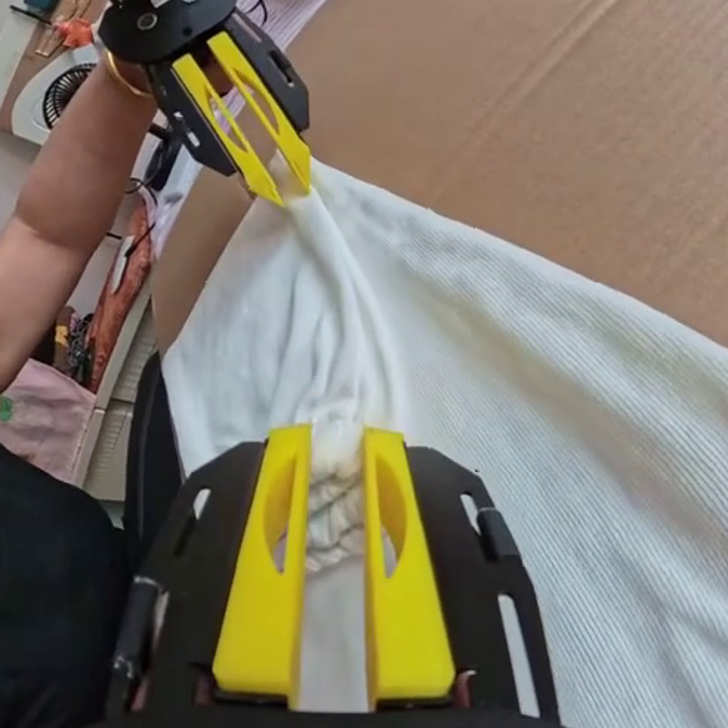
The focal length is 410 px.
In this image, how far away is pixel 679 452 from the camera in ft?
0.519

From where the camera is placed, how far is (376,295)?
33.9 centimetres

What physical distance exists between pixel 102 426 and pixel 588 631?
2132 millimetres

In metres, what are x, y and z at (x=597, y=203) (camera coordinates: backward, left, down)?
(-0.247, -0.153, -0.110)

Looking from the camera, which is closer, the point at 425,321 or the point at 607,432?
the point at 607,432

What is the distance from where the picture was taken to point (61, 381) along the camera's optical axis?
5.081 feet

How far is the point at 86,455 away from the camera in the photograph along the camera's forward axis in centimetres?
182.6

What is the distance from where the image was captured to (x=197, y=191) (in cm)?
86.6

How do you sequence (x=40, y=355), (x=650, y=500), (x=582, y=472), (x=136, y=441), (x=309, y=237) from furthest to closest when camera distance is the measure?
(x=40, y=355)
(x=136, y=441)
(x=309, y=237)
(x=582, y=472)
(x=650, y=500)

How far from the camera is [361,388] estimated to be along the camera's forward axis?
11.98 inches

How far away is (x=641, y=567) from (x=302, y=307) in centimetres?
32.2

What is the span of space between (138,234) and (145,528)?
1.154 metres

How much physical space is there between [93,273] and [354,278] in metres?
2.194

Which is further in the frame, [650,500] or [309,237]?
[309,237]

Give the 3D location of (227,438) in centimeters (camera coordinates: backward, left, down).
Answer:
(-44.6, 15.4, 8.1)

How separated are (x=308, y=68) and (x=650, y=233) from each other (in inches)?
25.90

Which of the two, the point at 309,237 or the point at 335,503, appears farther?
the point at 309,237

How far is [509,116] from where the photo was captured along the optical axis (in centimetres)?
31.7

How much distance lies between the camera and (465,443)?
257 mm

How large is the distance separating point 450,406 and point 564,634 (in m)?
0.157

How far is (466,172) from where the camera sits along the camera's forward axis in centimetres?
33.4

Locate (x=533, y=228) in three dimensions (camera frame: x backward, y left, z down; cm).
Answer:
(-27.5, -11.8, -9.7)

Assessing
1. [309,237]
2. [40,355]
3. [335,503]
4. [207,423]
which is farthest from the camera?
[40,355]
